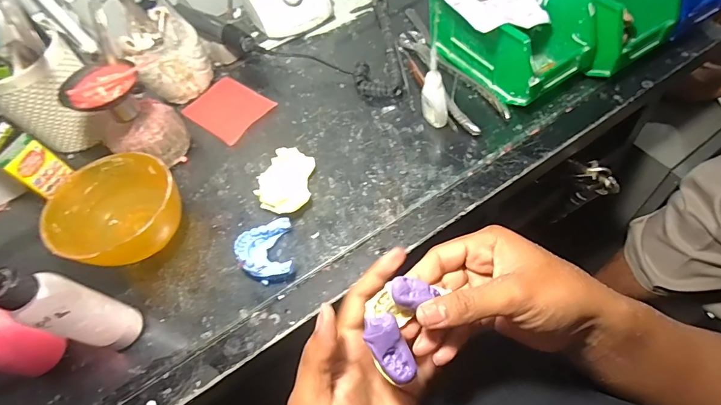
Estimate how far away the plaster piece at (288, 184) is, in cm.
41.9
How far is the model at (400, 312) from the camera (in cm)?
27.6
